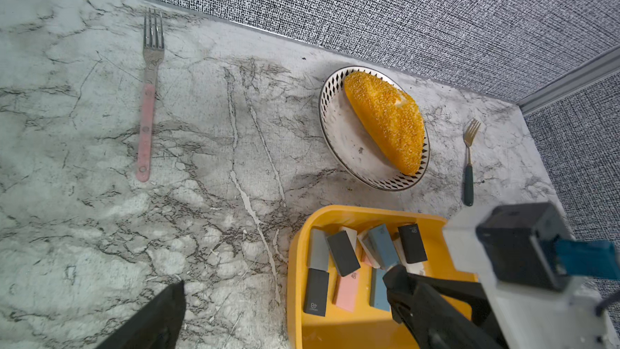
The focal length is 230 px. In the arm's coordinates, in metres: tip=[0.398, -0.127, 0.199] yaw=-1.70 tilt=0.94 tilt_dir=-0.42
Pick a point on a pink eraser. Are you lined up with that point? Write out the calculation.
Pink eraser: at (347, 283)
Where the gripper would land, going straight down: (231, 280)
Error right in the image: about 0.136 m
Error up in the image: about -0.004 m
Image right, in the arm's axes = (cos(yaw), sin(yaw)) = (cos(-1.70), sin(-1.70)) = (-0.129, -0.992)
Image up, in the arm's axes = (-sin(yaw), cos(yaw)) = (0.992, -0.129)
Move = error right * image right + error up * image up = 0.136 * (-0.129, -0.992) + (-0.004) * (0.992, -0.129) = (-0.022, -0.134) m
Goal = tip + move = (0.398, -0.127) + (-0.022, -0.134) = (0.376, -0.261) m
Distance to move = sqrt((-0.022)^2 + (-0.134)^2) = 0.136 m
Lined up (within 0.02 m)? 0.136 >= 0.02, so no
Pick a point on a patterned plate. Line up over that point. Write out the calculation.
Patterned plate: at (356, 151)
Where the gripper would land, going straight down: (231, 280)
Error right in the image: about 0.172 m
Error up in the image: about 0.168 m
Image right, in the arm's axes = (cos(yaw), sin(yaw)) = (cos(-1.70), sin(-1.70)) = (-0.129, -0.992)
Image up, in the arm's axes = (-sin(yaw), cos(yaw)) = (0.992, -0.129)
Move = error right * image right + error up * image up = 0.172 * (-0.129, -0.992) + 0.168 * (0.992, -0.129) = (0.144, -0.192) m
Goal = tip + move = (0.398, -0.127) + (0.144, -0.192) = (0.542, -0.319) m
Distance to move = sqrt(0.144^2 + (-0.192)^2) = 0.240 m
Already lined up (within 0.02 m)? 0.240 >= 0.02, so no
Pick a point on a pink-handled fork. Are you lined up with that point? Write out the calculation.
Pink-handled fork: at (152, 33)
Where the gripper would land, going straight down: (231, 280)
Error right in the image: about -0.133 m
Error up in the image: about 0.282 m
Image right, in the arm's axes = (cos(yaw), sin(yaw)) = (cos(-1.70), sin(-1.70)) = (-0.129, -0.992)
Image up, in the arm's axes = (-sin(yaw), cos(yaw)) = (0.992, -0.129)
Move = error right * image right + error up * image up = -0.133 * (-0.129, -0.992) + 0.282 * (0.992, -0.129) = (0.297, 0.096) m
Goal = tip + move = (0.398, -0.127) + (0.297, 0.096) = (0.695, -0.031) m
Distance to move = sqrt(0.297^2 + 0.096^2) = 0.312 m
Lined up (within 0.02 m)? 0.312 >= 0.02, so no
